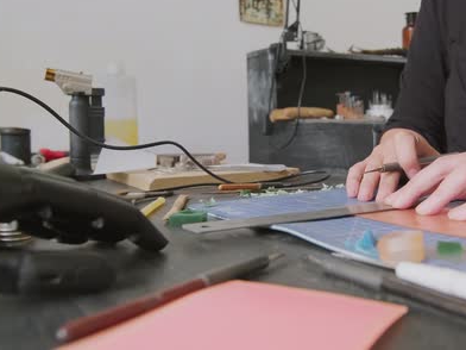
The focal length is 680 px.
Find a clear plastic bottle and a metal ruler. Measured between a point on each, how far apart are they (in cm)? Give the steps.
Clear plastic bottle: pixel (119, 105), depth: about 109.6 cm
Metal ruler: pixel (285, 217), depth: about 49.7 cm
Offset in the image plane: about 33.6 cm
Depth offset = 109.6 - 49.7 = 59.9 cm
Straight-line distance = sqrt(offset in the image plane^2 + depth offset^2) = sqrt(33.6^2 + 59.9^2) = 68.7 cm
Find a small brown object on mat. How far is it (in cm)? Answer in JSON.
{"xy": [464, 227], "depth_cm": 47.1}
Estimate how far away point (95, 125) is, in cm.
92.9
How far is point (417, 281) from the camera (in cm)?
33.9
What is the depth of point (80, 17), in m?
1.53
